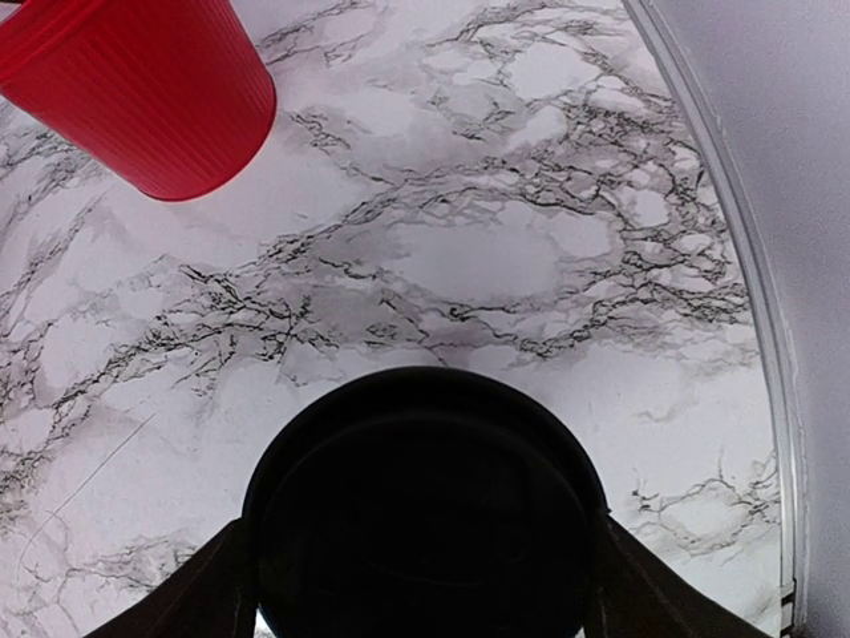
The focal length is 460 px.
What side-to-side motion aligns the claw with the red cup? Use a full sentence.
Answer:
Centering the tool tip on the red cup calls for a sideways translation of 103 mm to the left.
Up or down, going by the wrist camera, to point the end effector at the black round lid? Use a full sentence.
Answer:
For pointing at the black round lid, the required shift in the wrist image is up.
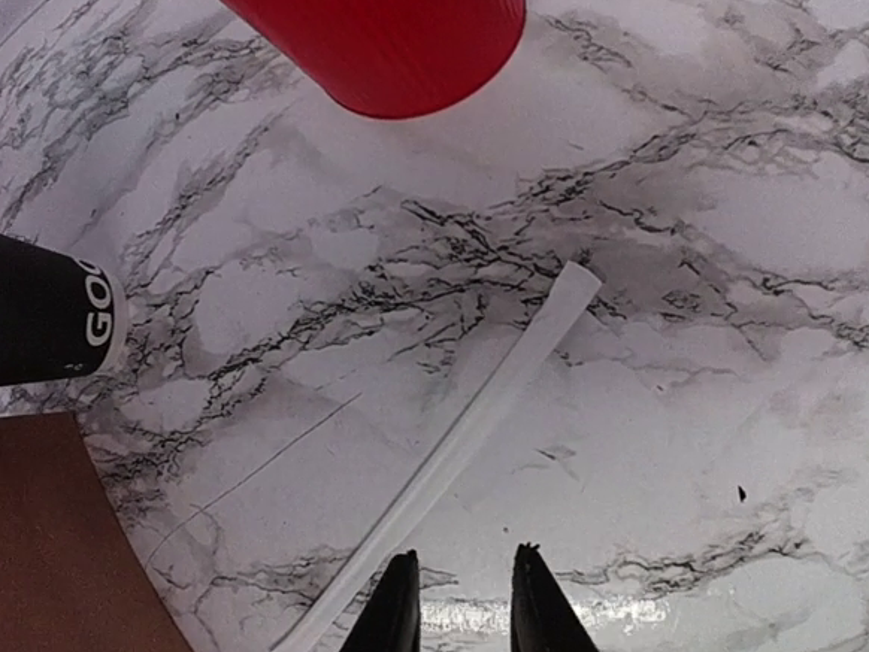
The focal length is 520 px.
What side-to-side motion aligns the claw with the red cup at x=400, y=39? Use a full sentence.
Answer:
Centering the tool tip on the red cup at x=400, y=39 calls for a sideways translation of 21 mm to the left.
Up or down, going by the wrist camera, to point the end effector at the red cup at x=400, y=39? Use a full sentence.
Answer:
For pointing at the red cup at x=400, y=39, the required shift in the wrist image is up.
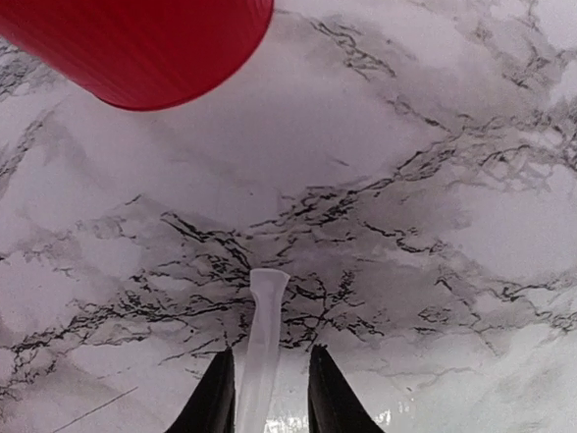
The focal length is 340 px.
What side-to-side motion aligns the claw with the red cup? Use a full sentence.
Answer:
Centering the tool tip on the red cup calls for a sideways translation of 37 mm to the left.
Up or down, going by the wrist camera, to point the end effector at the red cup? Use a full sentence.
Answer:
For pointing at the red cup, the required shift in the wrist image is up.
